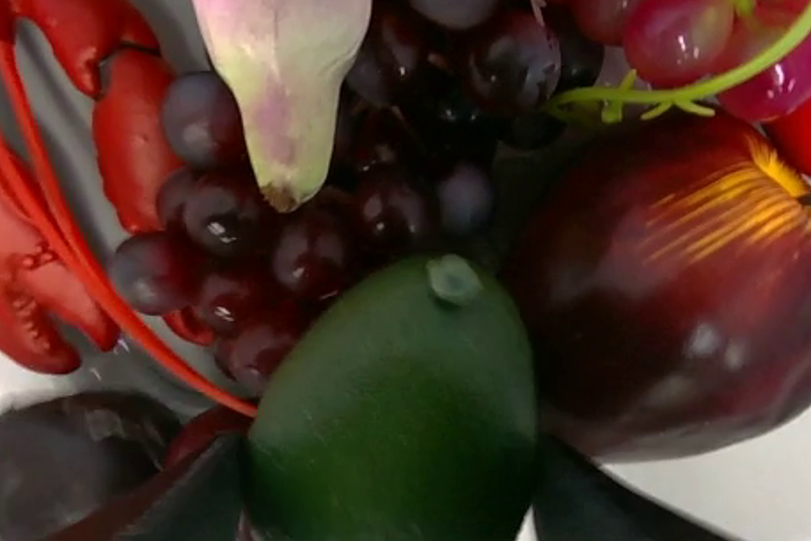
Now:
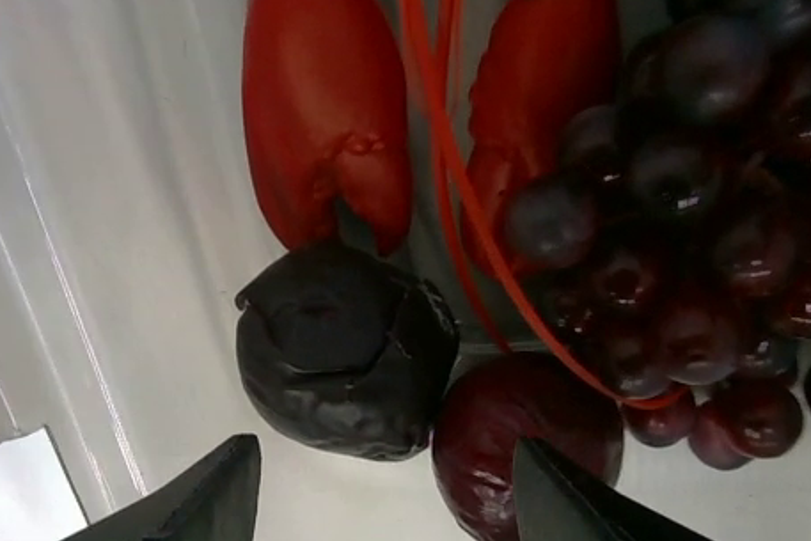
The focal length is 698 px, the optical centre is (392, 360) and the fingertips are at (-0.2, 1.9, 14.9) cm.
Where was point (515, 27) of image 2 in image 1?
[104, 129]
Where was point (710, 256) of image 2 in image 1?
[273, 270]
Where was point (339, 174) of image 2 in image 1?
[29, 290]
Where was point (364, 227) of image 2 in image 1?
[79, 331]
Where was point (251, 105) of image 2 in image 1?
out of view
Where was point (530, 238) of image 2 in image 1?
[127, 291]
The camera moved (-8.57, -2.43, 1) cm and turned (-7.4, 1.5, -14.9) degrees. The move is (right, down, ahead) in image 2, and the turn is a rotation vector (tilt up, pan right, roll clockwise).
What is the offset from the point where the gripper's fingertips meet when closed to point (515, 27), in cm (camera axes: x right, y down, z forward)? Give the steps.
Same point in image 1: (104, 129)
Lens distortion: small
Corrected for the turn = (104, 129) rotated by (7.4, -1.5, 14.9) degrees = (151, -54)
Shift in x = 151 - 515 = -364 px
Pixels from centre = 151 - 392 = -241 px
Depth = (focal length · move right - pixels from centre · move ahead) / shift = (698 · (-8.57) - (-241) · 1) / (-364) = (-5981.86 - (-241)) / (-364) = -5740.86 / (-364) = 15.8 cm
Right of the camera = (x - centre x) · depth / focal length = (515 - 392) · 15.8 / 698 = 2.8 cm
Down from the camera = (y - centre y) · depth / focal length = (27 - 360) · 15.8 / 698 = -7.5 cm
Offset = (right, down, depth) - fingertips = (2.8, -7.5, 15.8) - (-0.2, 1.9, 14.9) = (3.0, -9.4, 0.9) cm
Is that point where the fingertips would close? no
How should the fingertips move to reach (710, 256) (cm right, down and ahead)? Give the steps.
Same point in image 1: (273, 270)
Lens distortion: small
Corrected for the turn = (273, 270) rotated by (7.4, -1.5, 14.9) degrees = (291, 145)
Shift in x = 291 - 710 = -419 px
Pixels from centre = 291 - 392 = -101 px
Depth = (focal length · move right - pixels from centre · move ahead) / shift = (698 · (-8.57) - (-101) · 1) / (-419) = (-5981.86 - (-101)) / (-419) = -5880.86 / (-419) = 14.0 cm
Right of the camera = (x - centre x) · depth / focal length = (710 - 392) · 14.0 / 698 = 6.4 cm
Down from the camera = (y - centre y) · depth / focal length = (256 - 360) · 14.0 / 698 = -2.1 cm
Offset = (right, down, depth) - fingertips = (6.4, -2.1, 14.0) - (-0.2, 1.9, 14.9) = (6.6, -4.0, -0.9) cm
Is that point where the fingertips would close? no
